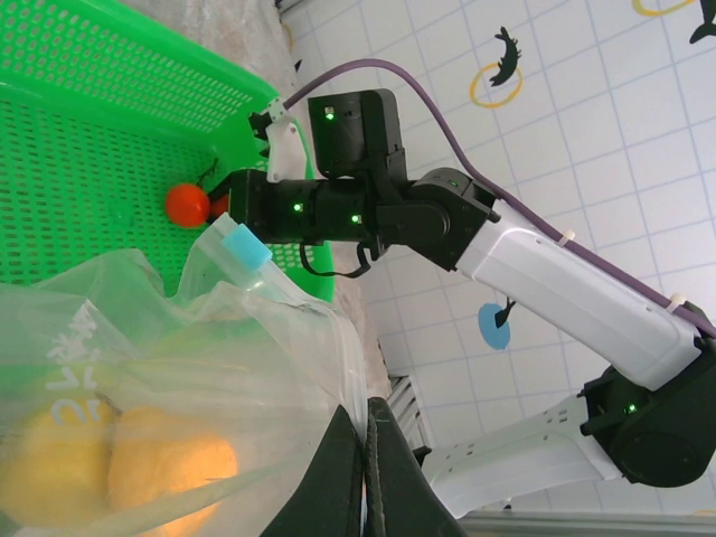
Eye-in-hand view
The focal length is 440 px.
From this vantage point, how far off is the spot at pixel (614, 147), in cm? 63.1 centimetres
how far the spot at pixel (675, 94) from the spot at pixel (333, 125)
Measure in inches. 21.0 inches
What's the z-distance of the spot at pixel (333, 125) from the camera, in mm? 335 millimetres
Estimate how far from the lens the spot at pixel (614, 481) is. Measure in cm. 70.8 centimetres
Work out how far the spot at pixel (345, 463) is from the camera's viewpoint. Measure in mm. 66 millimetres
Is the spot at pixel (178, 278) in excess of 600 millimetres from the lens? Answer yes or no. no
